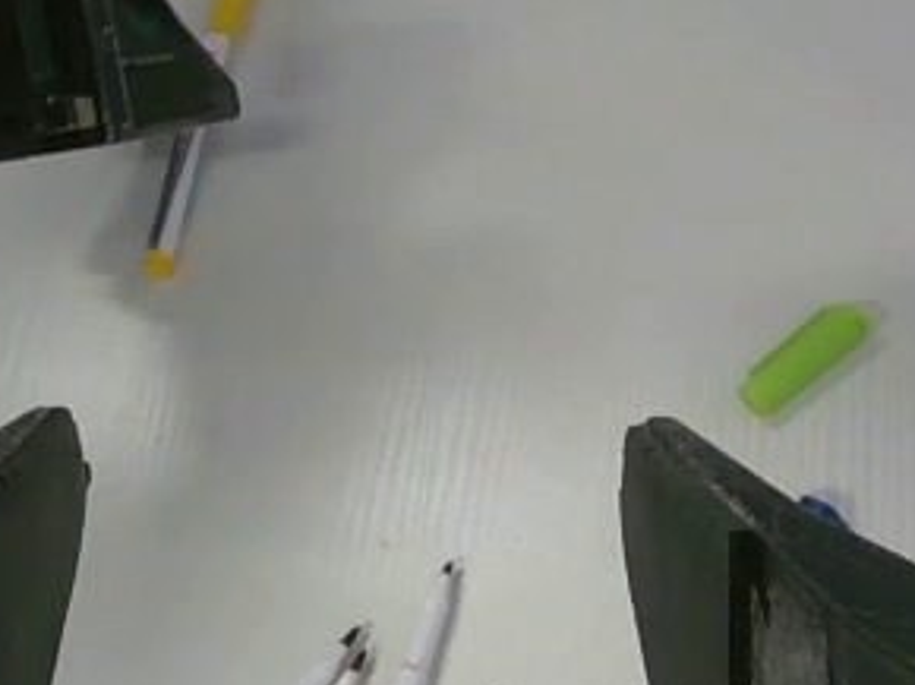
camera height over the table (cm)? Roughly 36.1 centimeters.
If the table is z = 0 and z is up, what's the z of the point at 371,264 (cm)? Roughly 0.0 centimeters.
